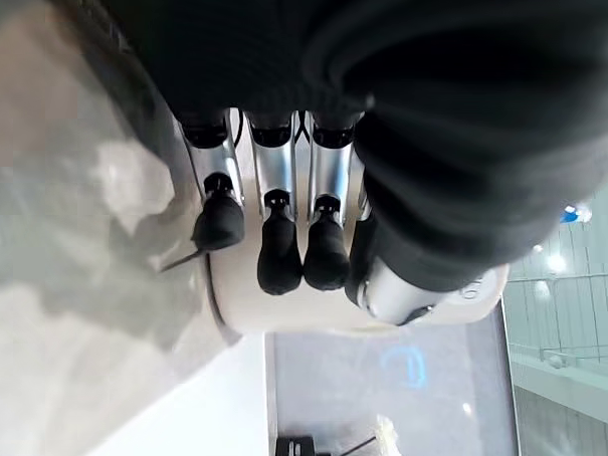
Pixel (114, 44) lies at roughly 9 cm from the camera.
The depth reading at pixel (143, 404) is 10 cm.
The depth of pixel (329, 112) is 8 cm.
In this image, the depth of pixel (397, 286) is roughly 9 cm.
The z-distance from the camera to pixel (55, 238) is 7 cm.
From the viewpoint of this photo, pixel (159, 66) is 7 cm away.
